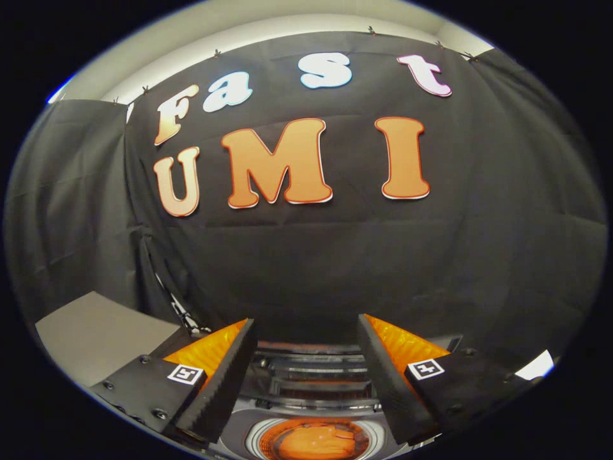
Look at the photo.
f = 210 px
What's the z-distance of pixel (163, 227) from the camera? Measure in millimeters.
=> Around 868 mm.
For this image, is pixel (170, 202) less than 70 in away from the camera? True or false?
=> True.
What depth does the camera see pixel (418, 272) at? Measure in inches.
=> Around 25.4 in.
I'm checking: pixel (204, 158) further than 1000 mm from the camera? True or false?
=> False.
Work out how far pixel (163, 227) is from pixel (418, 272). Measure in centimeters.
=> Around 117.5 cm.
